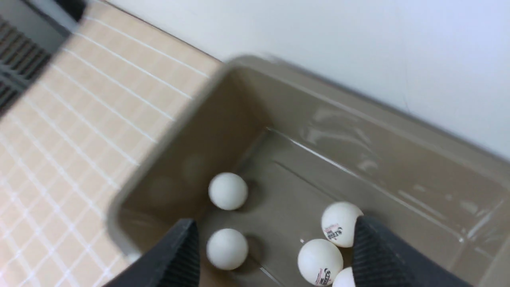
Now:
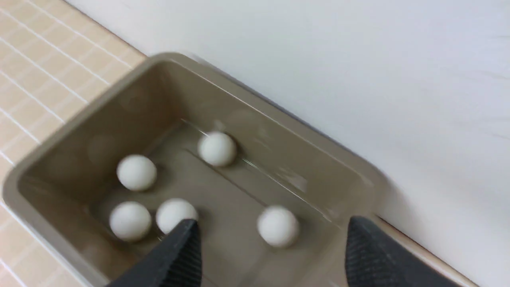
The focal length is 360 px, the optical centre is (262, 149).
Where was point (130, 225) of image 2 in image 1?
[227, 252]
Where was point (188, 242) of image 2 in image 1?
on the gripper
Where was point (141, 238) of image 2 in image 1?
[238, 266]
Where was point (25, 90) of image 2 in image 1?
[123, 117]
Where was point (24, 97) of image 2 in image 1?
[123, 125]
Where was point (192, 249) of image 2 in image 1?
on the gripper
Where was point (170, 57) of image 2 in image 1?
[243, 64]
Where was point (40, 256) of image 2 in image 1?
hidden
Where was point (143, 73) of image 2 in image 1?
[218, 86]
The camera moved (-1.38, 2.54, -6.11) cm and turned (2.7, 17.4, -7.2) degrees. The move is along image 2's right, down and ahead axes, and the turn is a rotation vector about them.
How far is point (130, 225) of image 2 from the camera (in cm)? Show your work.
Match in image 1: (227, 252)
Lens distortion: small
Corrected for the turn = (227, 252) rotated by (-2.7, -17.4, 7.2) degrees = (93, 268)
Parallax in y = 268 - 225 = 43 px
Pixels from centre = 268 - 149 = 119 px
Depth = (focal length * move down - pixels from centre * move ahead) / parallax = (360 * 2.54 - 119 * (-6.11)) / 43 = (914.4 - (-727.09)) / 43 = 1641.49 / 43 = 38.2 cm
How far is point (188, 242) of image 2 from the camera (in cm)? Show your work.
Match in image 1: it moves with the camera, so can't triangulate
Depth ~ 9.8 cm
